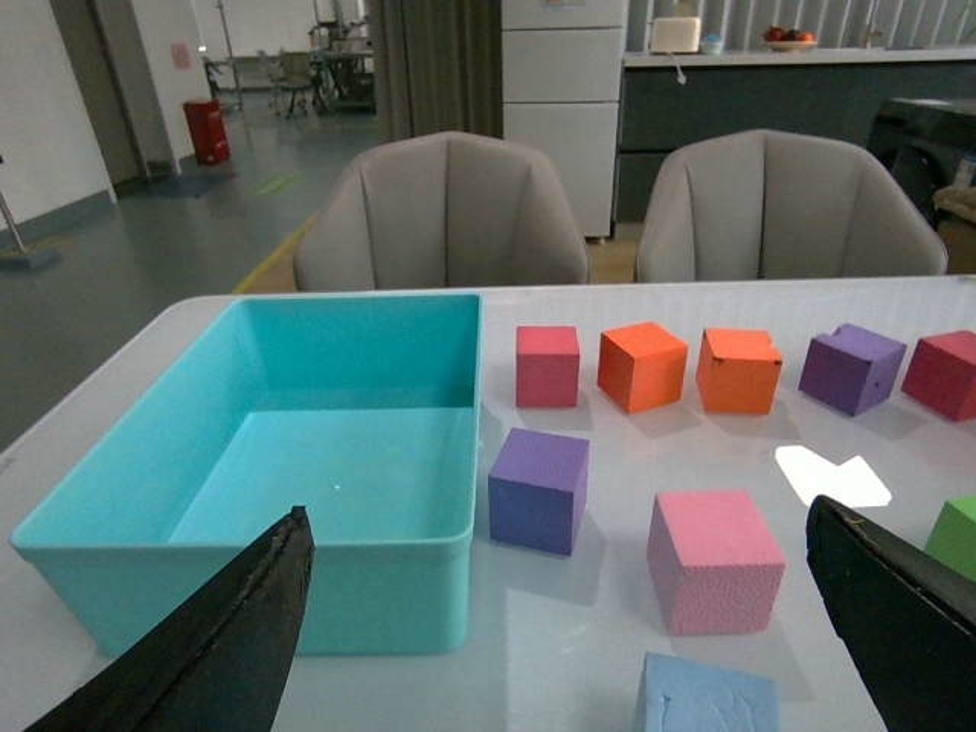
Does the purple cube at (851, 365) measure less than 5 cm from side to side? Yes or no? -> no
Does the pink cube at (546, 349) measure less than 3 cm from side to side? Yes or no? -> no
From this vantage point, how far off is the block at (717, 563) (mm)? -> The block at (717, 563) sits about 337 mm away.
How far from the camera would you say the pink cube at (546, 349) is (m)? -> Depth: 0.564 m.
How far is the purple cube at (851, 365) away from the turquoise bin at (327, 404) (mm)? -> 491 mm or so.
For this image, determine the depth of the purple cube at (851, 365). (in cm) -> About 54.3 cm from the camera.
